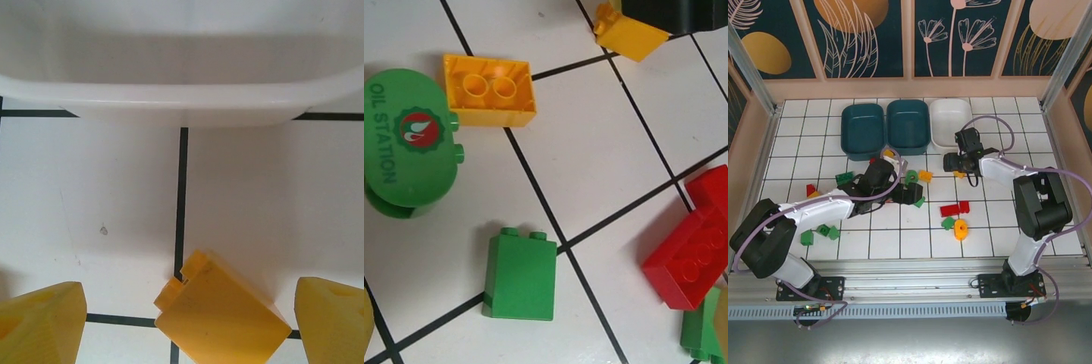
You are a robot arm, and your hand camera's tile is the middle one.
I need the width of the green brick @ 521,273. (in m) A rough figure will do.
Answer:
Around 0.03 metres across.
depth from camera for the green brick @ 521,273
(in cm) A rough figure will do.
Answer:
The depth is 18 centimetres.
